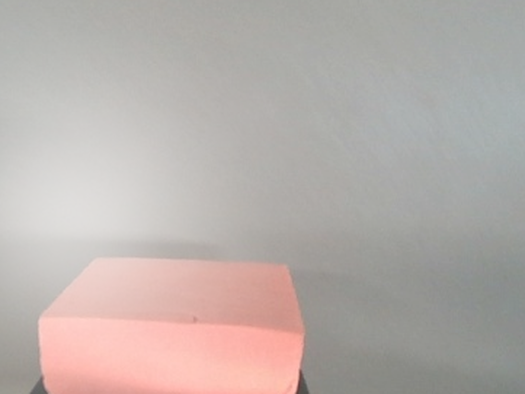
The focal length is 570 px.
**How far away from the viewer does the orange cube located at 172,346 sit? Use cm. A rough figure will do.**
13 cm.

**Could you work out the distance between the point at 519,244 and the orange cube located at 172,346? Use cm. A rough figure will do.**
18 cm.

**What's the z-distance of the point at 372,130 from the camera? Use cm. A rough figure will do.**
23 cm.

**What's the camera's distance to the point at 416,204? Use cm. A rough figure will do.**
24 cm.

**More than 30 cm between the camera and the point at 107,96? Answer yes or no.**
No.

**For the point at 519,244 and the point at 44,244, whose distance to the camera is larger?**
The point at 519,244.

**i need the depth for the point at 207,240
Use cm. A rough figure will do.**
23 cm.

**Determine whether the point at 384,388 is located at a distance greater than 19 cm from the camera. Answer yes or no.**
Yes.

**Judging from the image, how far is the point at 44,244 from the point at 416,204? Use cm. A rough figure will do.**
15 cm.

